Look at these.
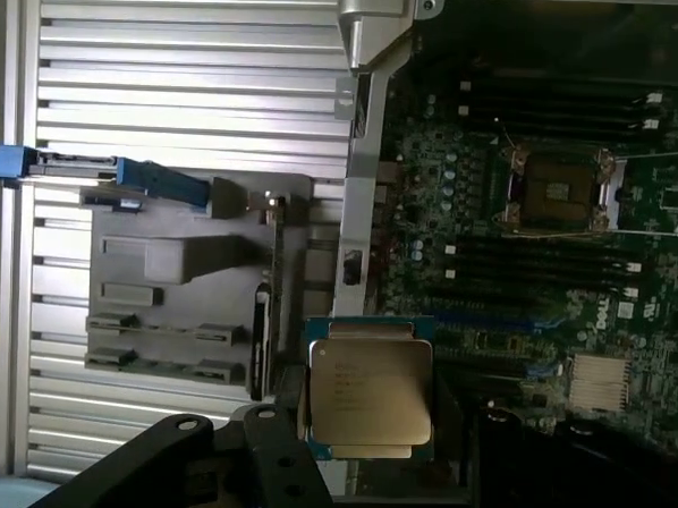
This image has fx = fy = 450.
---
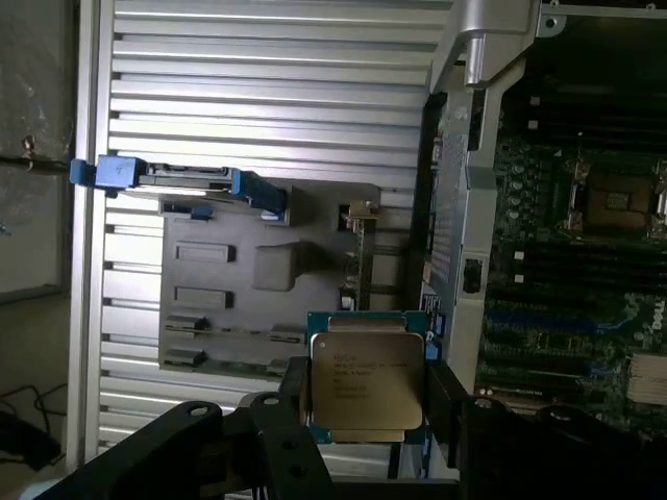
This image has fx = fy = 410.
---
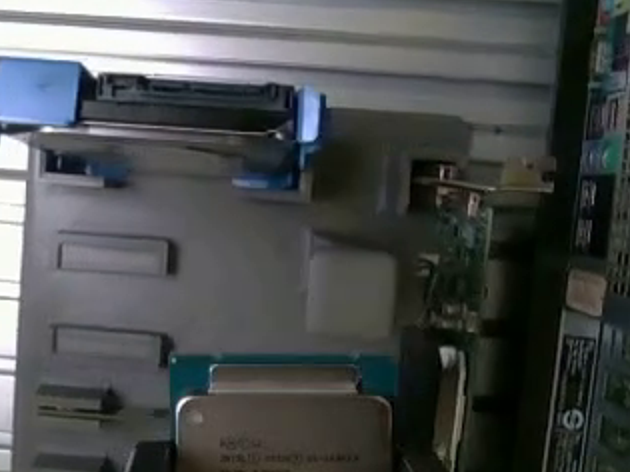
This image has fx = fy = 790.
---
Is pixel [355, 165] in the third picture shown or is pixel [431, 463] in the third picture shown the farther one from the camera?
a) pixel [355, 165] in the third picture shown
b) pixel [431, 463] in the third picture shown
a) pixel [355, 165] in the third picture shown

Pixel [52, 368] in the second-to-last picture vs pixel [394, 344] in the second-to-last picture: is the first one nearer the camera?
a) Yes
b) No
b) No

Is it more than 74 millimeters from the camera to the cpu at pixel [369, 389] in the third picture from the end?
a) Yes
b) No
a) Yes

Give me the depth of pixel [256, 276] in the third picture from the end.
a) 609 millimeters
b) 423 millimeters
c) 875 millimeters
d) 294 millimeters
b) 423 millimeters

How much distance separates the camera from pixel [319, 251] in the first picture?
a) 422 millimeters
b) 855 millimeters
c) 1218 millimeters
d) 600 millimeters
a) 422 millimeters

